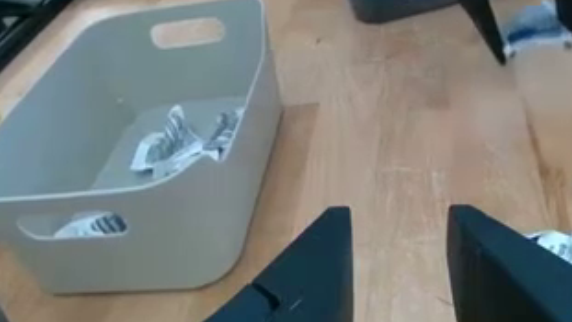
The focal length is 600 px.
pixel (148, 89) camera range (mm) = 467
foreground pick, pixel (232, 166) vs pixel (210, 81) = pixel (232, 166)
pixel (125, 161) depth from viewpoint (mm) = 434
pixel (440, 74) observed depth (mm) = 421
